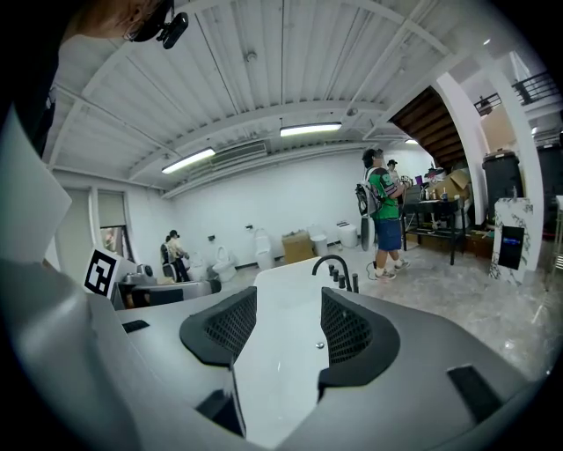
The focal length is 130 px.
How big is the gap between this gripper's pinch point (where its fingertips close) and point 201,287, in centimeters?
10.2

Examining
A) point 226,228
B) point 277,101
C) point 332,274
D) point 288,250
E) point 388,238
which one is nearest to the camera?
point 332,274

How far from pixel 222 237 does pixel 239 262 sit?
0.845m

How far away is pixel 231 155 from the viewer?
2.574 meters

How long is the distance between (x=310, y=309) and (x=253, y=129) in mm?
3045

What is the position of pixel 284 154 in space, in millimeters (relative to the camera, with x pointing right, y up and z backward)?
(-102, 1682, -2968)

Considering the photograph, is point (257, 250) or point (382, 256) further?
point (257, 250)

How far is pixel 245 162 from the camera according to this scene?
290.7cm

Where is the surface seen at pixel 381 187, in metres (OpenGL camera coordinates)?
(0.991, 0.404, -1.233)

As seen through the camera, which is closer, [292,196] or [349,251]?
[349,251]

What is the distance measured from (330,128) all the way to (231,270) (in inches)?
150.32

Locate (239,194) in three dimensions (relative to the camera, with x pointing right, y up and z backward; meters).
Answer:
(-1.323, 0.825, -3.413)

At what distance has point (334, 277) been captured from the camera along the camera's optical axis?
92.4 centimetres

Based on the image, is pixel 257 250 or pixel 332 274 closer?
pixel 332 274

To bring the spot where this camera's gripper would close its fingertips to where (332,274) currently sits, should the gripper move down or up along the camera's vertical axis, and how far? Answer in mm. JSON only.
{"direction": "down", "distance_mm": 347}

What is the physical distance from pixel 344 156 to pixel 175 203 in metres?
5.281

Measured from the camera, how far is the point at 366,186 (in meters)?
1.330

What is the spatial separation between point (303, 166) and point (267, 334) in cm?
361.6

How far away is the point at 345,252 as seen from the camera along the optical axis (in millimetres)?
2875

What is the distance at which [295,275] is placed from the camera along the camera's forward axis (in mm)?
1365

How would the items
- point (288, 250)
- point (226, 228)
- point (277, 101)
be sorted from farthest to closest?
point (226, 228) > point (288, 250) > point (277, 101)

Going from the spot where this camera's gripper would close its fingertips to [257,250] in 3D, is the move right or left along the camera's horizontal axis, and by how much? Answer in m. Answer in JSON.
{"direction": "left", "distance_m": 0.770}

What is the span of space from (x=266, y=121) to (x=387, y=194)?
2.326 metres

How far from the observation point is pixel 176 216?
3344 millimetres

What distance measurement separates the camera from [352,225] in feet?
10.573

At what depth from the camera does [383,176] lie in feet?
3.914

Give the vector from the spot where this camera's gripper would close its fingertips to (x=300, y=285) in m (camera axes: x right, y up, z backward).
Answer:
(0.134, -0.616, -1.277)
